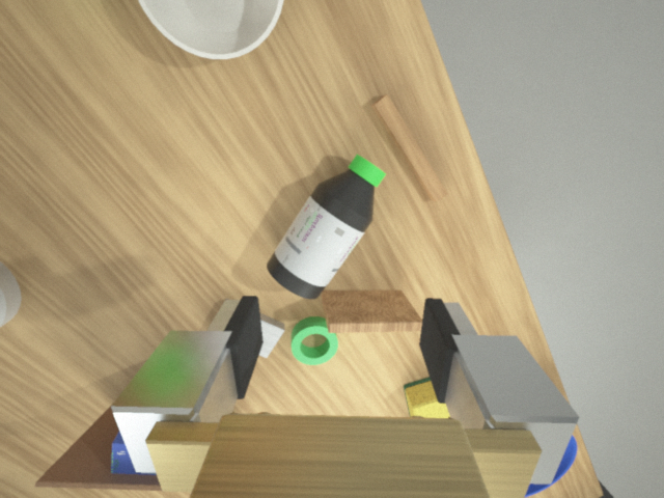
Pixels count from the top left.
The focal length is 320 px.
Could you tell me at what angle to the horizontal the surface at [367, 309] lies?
90°.
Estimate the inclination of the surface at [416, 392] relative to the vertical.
1°.
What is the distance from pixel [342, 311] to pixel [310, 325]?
5.0 cm.
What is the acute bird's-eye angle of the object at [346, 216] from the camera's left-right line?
56°.
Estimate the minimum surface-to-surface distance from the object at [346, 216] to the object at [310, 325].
4.5 cm.
